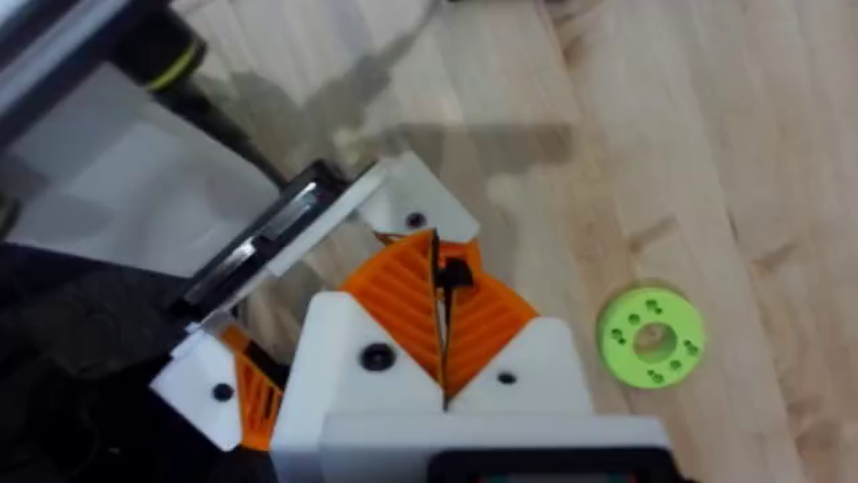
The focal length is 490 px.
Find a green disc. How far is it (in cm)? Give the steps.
Pixel: (650, 322)
Opposite edges: (598, 338), (704, 338)
Span in pixels = 704 - 598 = 106 px
True span ~ 9.0 cm
Depth = focal length * true span / span in pixels = 490 * 9.0 / 106 = 41.6 cm
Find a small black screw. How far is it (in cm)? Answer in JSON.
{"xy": [416, 219], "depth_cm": 24.0}
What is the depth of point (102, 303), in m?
1.323
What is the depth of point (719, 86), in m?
0.398
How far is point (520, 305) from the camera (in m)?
0.172
